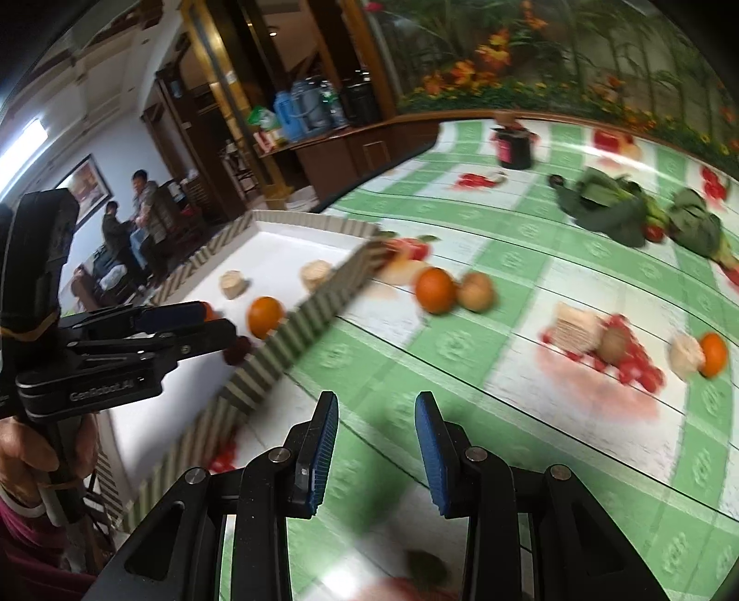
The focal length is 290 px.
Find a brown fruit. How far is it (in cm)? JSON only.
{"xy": [476, 290], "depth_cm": 17.2}
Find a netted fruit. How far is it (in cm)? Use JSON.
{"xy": [578, 329], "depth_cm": 13.1}
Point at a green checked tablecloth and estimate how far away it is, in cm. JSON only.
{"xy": [531, 439], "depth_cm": 12.2}
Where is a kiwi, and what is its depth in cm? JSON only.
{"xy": [614, 345], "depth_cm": 11.7}
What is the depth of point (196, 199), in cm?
296.9
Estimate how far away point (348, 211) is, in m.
0.358
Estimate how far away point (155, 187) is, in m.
1.914
